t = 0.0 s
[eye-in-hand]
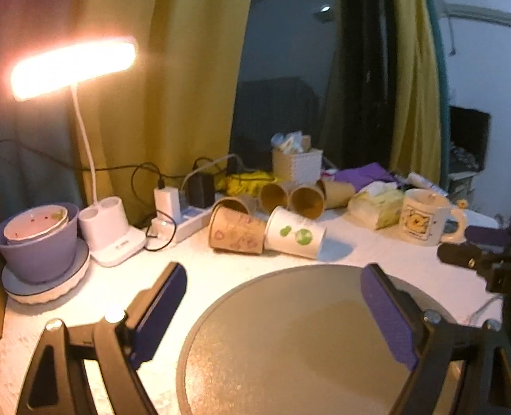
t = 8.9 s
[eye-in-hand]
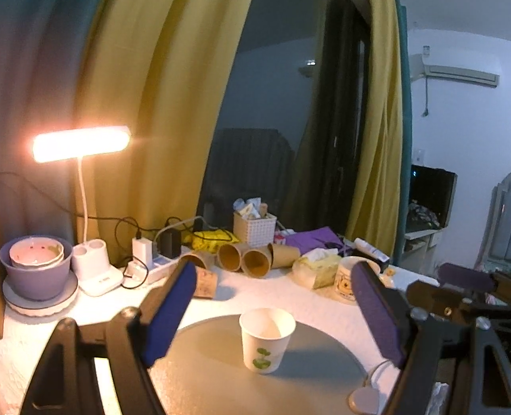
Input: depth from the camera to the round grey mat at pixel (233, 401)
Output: 23.0 centimetres
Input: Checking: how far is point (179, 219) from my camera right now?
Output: 56.8 centimetres
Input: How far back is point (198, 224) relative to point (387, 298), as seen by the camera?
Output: 61.2 centimetres
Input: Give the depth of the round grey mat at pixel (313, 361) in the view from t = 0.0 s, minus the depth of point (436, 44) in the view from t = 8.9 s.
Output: -122.6 centimetres
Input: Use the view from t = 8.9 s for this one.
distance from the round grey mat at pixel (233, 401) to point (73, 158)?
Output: 46.7 centimetres
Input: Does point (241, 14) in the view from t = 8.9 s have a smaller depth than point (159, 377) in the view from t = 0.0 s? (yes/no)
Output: No
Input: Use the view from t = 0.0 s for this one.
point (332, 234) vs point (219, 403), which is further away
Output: Point (332, 234)
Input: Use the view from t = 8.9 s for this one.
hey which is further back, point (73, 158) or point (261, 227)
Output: Point (261, 227)
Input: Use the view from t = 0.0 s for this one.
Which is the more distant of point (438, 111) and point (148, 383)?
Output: Point (438, 111)
